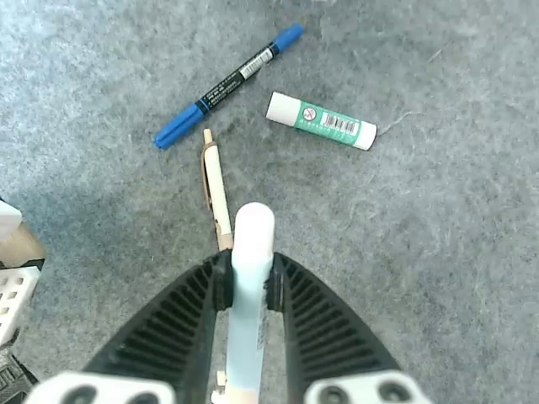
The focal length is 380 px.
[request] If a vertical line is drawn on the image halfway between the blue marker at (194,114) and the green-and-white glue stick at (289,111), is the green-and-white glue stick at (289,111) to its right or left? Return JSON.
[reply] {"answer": "right"}
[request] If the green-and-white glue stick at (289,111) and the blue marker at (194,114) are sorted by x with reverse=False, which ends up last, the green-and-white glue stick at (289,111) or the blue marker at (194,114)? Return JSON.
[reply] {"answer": "the green-and-white glue stick"}
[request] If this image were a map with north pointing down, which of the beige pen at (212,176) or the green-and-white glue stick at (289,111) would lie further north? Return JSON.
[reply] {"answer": "the beige pen"}
